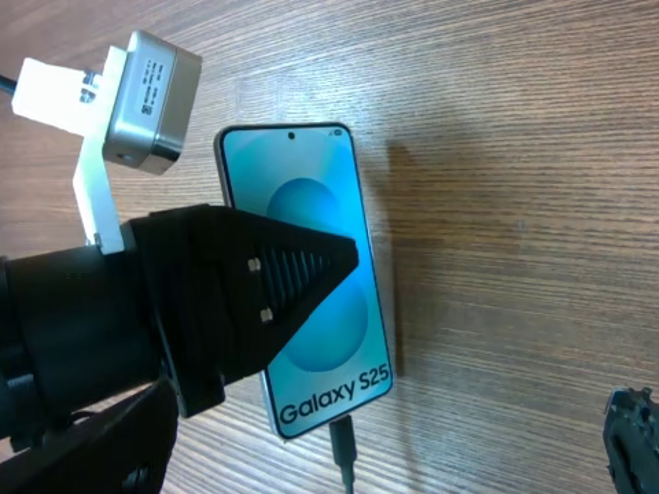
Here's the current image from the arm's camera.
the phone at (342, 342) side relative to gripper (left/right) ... left
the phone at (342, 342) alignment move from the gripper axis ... left 2.6 cm and down 6.6 cm
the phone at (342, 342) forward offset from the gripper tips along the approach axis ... 11.1 cm
